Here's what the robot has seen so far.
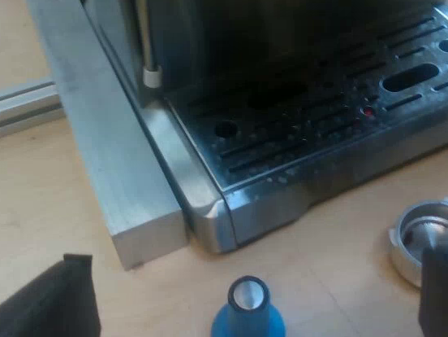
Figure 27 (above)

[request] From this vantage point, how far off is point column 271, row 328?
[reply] Approximately 320 mm
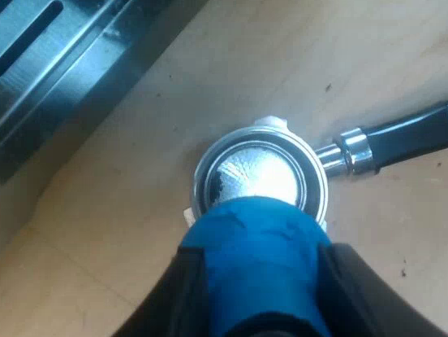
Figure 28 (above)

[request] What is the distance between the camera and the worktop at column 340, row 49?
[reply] Approximately 259 mm
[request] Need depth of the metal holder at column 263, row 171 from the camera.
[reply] Approximately 219 mm
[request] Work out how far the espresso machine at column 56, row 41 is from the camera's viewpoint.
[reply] Approximately 184 mm
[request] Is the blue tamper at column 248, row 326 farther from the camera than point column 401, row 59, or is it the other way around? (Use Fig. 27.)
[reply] Point column 401, row 59
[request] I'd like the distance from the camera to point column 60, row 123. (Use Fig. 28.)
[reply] Approximately 190 mm
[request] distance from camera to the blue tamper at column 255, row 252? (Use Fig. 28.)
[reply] Approximately 114 mm
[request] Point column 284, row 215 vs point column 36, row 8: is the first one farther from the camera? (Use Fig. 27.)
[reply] Nope
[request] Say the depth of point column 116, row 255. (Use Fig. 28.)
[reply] Approximately 237 mm
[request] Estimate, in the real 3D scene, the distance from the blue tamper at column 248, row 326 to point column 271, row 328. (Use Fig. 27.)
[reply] Approximately 35 mm
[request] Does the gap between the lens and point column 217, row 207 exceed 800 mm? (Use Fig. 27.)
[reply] Nope
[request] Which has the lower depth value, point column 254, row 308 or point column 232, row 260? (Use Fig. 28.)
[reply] Point column 254, row 308
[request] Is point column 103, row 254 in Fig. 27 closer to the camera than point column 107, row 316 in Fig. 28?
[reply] Nope
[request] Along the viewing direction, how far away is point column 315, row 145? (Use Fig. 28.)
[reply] Approximately 254 mm
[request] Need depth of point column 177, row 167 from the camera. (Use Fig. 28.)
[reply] Approximately 244 mm
